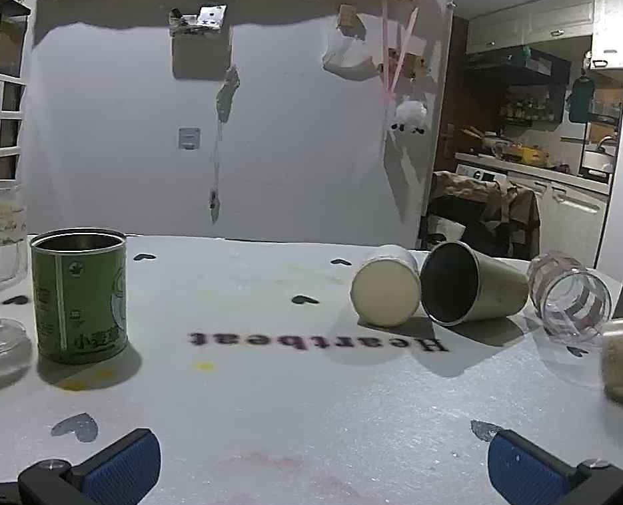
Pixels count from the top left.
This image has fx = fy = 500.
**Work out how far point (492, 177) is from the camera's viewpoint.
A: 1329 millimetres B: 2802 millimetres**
B

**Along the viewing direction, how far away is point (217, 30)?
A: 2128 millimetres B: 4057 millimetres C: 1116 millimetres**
C

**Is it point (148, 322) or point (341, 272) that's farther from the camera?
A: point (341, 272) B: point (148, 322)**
A

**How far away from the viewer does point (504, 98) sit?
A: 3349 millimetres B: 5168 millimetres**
A

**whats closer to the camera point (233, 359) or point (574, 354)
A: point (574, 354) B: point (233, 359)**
B

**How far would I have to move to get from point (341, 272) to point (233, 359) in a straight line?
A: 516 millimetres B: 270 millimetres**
B

